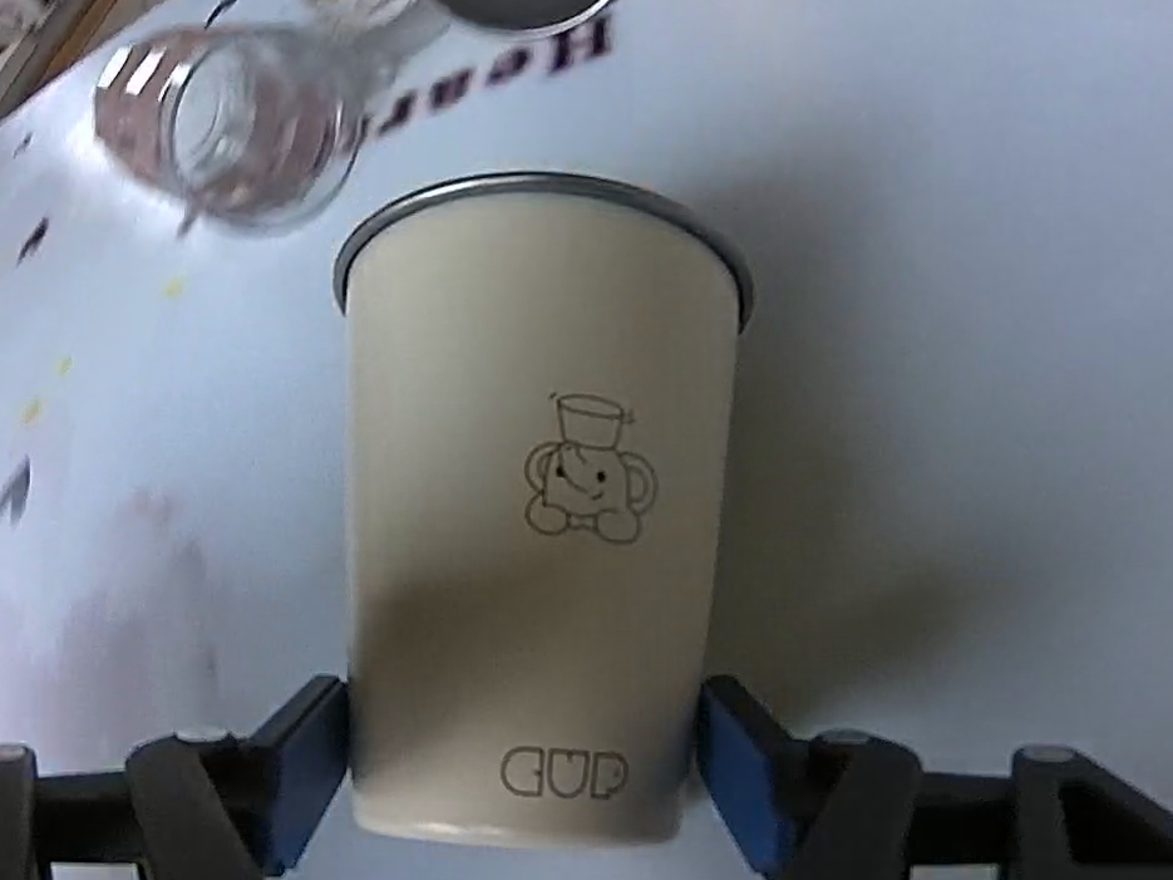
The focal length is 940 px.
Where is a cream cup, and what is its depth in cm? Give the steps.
Position in the image: (541, 497)
Edges: (541, 173), (556, 843)
Size in pixels = sqrt((556 - 541)^2 + (843 - 173)^2) = 670 px
Actual size: about 8.9 cm
Distance from the camera = focal length * actual size / size in pixels = 940 * 8.9 / 670 = 12.5 cm
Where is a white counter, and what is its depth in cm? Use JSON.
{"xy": [1074, 296], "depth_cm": 17.0}
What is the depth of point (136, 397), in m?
0.340
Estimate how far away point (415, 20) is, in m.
0.349
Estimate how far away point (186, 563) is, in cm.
27.4
